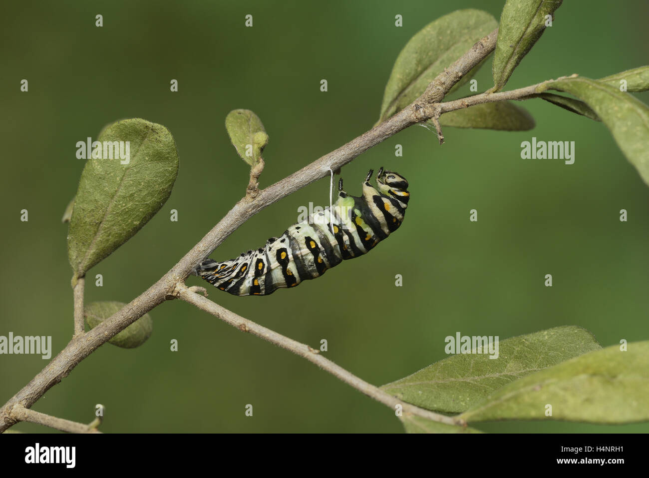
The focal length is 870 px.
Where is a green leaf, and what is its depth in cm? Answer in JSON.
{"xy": [488, 372], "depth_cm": 12.0}
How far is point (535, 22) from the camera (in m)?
0.12
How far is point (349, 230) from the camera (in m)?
0.14
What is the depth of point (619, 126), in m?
0.10
